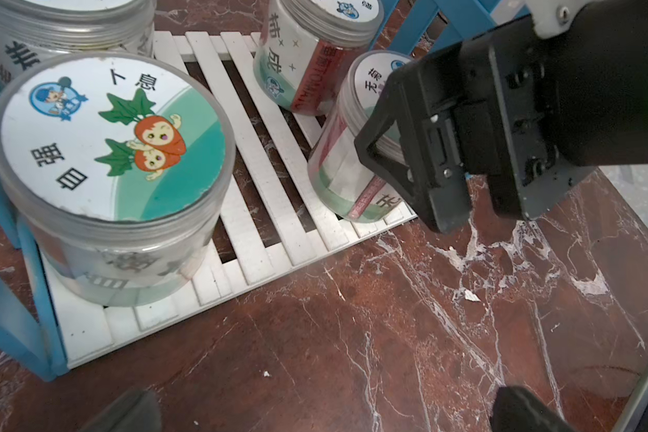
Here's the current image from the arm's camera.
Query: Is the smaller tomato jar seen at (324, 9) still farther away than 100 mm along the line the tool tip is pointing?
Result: yes
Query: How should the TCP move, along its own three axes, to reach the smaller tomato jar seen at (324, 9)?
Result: right: 1 mm, then up: 94 mm, then forward: 206 mm
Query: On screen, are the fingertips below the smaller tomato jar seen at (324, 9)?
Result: yes
